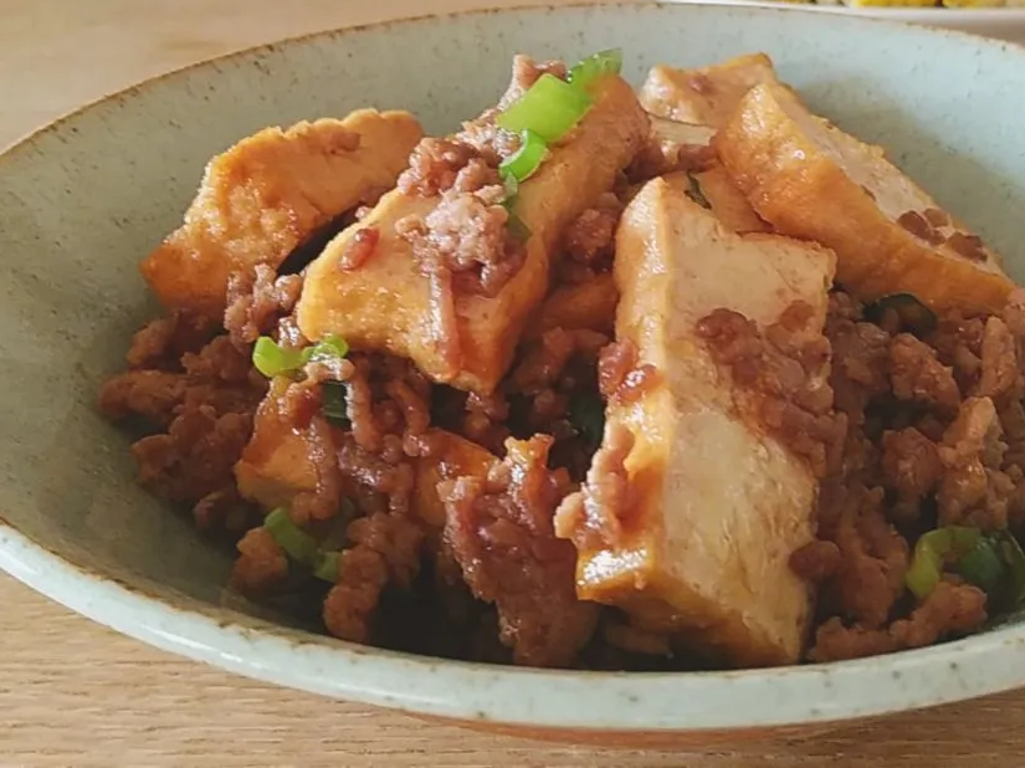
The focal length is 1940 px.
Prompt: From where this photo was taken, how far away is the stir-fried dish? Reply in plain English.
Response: The stir-fried dish sits about 28.4 centimetres away.

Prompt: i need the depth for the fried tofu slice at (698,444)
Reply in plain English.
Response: 26.9 centimetres.

